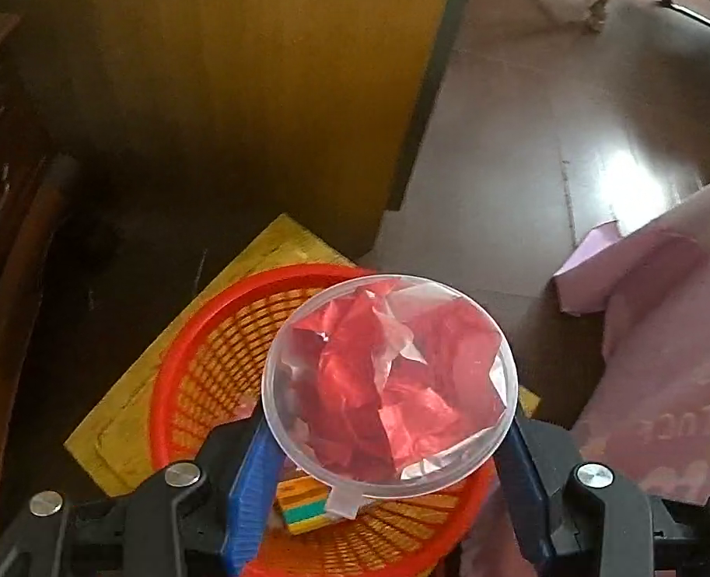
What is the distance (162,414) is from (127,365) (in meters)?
0.387

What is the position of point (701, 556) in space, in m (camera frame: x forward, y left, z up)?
(0.057, -0.059, -0.048)

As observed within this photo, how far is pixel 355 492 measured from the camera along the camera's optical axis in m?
0.091

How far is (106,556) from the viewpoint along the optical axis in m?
0.066

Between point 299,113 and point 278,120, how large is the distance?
26mm

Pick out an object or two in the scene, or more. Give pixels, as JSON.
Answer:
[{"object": "glossy clear plastic cup", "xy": [393, 379]}]

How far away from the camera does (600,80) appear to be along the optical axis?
0.995 m

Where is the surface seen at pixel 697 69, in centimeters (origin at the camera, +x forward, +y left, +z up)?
(112.4, -108.7, 69.4)

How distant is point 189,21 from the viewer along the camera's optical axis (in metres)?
0.378

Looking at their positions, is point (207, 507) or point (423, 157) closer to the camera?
point (207, 507)

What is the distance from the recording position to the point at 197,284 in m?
0.655

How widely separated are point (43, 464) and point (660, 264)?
34.93 inches

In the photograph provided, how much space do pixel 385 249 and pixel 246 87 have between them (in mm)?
353

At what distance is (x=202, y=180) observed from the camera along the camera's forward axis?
0.601m

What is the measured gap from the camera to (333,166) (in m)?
0.552

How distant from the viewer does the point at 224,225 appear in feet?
2.275

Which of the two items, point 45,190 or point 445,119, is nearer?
point 45,190

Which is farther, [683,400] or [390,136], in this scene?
[390,136]
